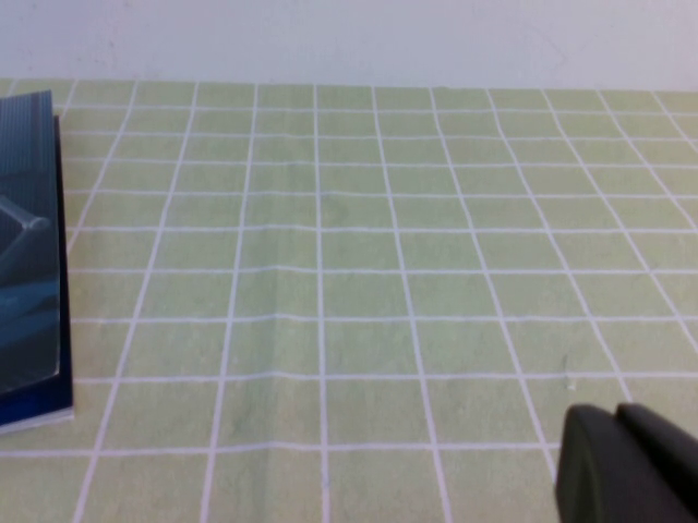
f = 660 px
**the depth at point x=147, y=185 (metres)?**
0.441 m

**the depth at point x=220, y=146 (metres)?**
0.484 m

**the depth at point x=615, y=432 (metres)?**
0.102 m

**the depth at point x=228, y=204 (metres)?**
0.430 m

